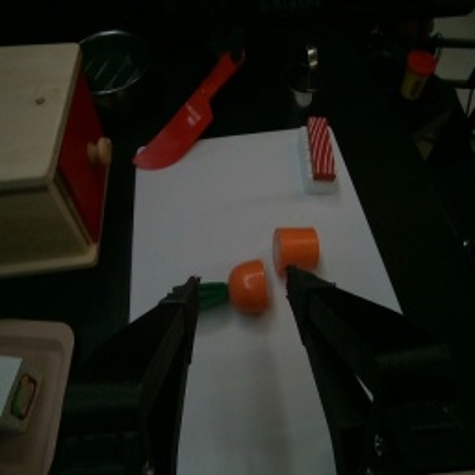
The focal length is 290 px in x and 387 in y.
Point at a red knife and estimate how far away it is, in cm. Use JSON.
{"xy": [179, 136], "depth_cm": 39.0}
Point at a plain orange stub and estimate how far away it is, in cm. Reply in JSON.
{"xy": [292, 245], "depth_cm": 28.5}
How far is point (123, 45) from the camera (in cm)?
43.3
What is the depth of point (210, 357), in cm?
27.2
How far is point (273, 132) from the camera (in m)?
0.406
